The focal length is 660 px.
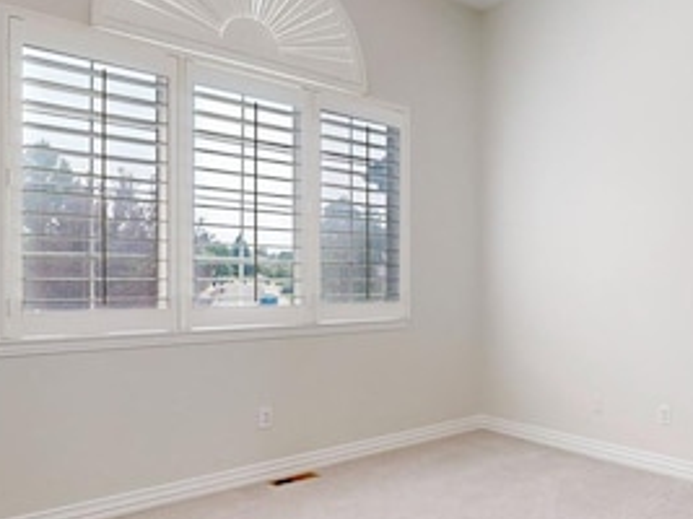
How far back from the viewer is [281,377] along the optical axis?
156 inches

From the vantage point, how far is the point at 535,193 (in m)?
4.33

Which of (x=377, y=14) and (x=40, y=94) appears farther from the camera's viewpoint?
(x=377, y=14)

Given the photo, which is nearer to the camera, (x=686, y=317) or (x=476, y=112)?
(x=686, y=317)

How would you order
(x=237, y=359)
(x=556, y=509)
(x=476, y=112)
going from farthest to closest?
1. (x=476, y=112)
2. (x=237, y=359)
3. (x=556, y=509)

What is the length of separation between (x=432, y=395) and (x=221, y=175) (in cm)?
202

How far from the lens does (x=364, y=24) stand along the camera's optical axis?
14.1 ft

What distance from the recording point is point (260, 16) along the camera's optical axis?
12.7ft

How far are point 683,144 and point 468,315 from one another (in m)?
2.00

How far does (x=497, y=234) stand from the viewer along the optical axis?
4.67 meters

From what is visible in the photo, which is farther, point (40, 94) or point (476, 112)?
point (476, 112)

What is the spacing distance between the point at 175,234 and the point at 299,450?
4.68 feet

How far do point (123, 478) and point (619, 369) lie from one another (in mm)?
2722

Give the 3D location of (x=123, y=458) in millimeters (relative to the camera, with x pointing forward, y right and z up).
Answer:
(3481, -1004, -963)

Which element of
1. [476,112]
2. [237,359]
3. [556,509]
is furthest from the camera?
[476,112]

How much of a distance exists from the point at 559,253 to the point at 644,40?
1.42 meters

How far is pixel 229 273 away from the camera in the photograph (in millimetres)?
3795

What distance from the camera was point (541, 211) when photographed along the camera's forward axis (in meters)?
4.29

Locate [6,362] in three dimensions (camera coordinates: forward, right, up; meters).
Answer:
(3.23, -1.38, -0.45)

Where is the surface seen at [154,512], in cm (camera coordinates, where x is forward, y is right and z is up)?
(346, -87, -123)

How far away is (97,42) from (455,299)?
8.60 ft

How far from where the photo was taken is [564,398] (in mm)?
4095

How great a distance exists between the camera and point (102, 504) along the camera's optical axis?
340 centimetres
